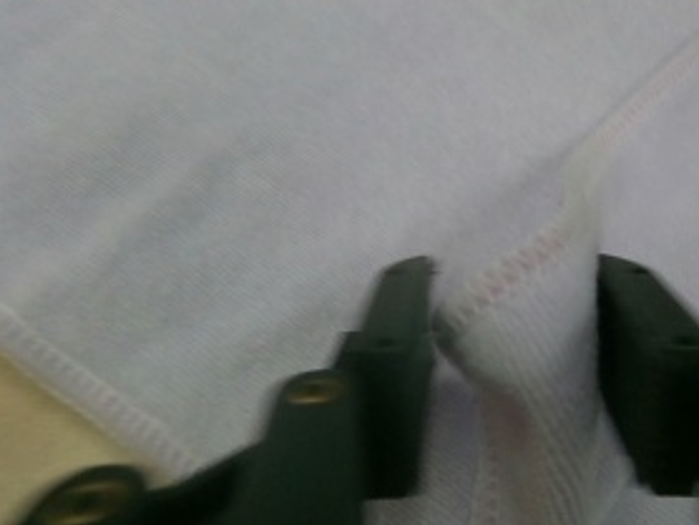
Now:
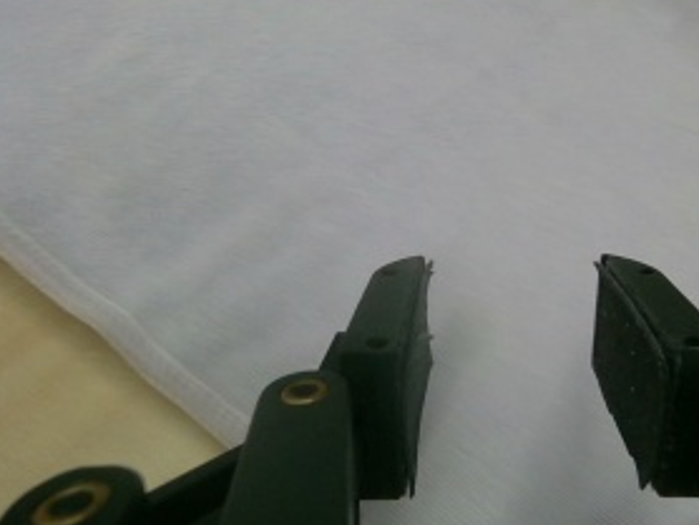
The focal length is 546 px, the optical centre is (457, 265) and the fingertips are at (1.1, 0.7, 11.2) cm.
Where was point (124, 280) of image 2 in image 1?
[14, 270]
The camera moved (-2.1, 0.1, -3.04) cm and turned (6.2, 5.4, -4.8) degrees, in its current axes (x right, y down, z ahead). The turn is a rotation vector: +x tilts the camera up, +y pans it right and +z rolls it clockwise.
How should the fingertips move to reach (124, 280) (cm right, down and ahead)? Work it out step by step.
Same point in image 1: (14, 270)
Lens distortion: small
Corrected for the turn = (14, 270) rotated by (-6.2, -5.4, 4.8) degrees = (-82, 289)
Parallax in x = -82 - 124 = -206 px
Pixels from centre = -82 - 457 = -539 px
Depth = (focal length × move right - pixels from centre × move ahead) / parallax = (546 × (-2.1) - (-539) × (-3.04)) / (-206) = (-1146.6 - 1638.56) / (-206) = -2785.16 / (-206) = 13.5 cm
Right of the camera = (x - centre x) × depth / focal length = (124 - 457) × 13.5 / 546 = -8.2 cm
Down from the camera = (y - centre y) × depth / focal length = (280 - 265) × 13.5 / 546 = 0.4 cm
From the fingertips = (right, down, depth) - fingertips = (-8.2, 0.4, 13.5) - (1.1, 0.7, 11.2) = (-9.3, -0.3, 2.3) cm
Between the fingers? no
